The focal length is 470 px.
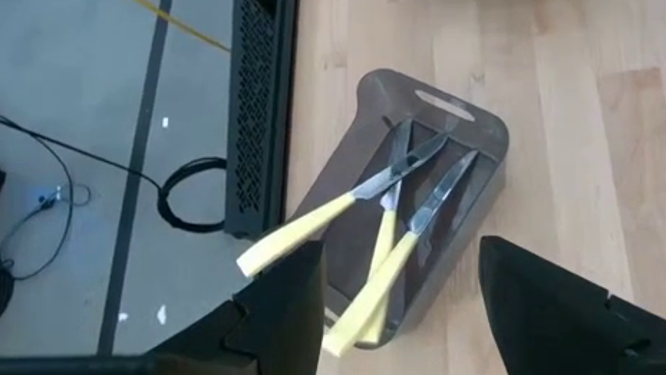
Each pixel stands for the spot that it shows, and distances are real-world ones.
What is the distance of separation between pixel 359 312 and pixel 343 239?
0.126 metres

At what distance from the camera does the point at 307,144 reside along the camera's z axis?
493 millimetres

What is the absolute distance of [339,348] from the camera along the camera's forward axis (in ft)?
1.022

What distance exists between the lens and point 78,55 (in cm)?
210.6

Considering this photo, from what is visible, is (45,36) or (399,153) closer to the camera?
(399,153)

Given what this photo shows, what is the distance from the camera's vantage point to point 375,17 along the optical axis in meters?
0.502

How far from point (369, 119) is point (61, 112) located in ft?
6.669

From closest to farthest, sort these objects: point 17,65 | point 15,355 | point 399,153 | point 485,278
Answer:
point 485,278
point 399,153
point 15,355
point 17,65

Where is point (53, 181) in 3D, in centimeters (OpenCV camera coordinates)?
(-112.4, -2.5, 192.0)

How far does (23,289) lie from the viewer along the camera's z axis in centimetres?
181.3

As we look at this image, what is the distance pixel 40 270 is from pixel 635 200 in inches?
78.49

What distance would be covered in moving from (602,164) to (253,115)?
426 millimetres

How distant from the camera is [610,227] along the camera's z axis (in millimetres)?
356

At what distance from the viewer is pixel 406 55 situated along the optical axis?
0.473m

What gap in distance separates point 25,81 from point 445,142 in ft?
7.875

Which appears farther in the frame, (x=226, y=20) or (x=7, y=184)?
(x=7, y=184)

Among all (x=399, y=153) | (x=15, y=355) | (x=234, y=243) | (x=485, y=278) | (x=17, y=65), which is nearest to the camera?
(x=485, y=278)

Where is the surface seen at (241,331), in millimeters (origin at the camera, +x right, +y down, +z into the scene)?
(-13, 20, 66)

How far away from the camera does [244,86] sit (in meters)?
0.664

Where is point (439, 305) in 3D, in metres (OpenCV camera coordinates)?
(0.092, 0.100, 0.395)

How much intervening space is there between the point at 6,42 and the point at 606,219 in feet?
9.309

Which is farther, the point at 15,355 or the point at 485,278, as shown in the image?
the point at 15,355

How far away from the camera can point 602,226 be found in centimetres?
35.8
